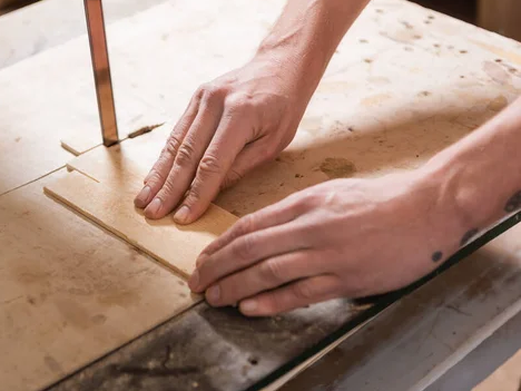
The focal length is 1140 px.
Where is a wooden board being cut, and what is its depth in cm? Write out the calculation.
Location: (117, 206)
Edge pixels: (72, 162), (202, 248)
Span in pixels = sqrt((202 - 72)**2 + (248 - 162)**2) = 156 px
Real span ~ 11.6 cm
Distance from the camera = focal length * real span / span in pixels = 1140 * 11.6 / 156 = 84.8 cm
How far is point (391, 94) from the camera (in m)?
0.96
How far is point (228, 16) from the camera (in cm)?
109.2
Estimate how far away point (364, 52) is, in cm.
101.6
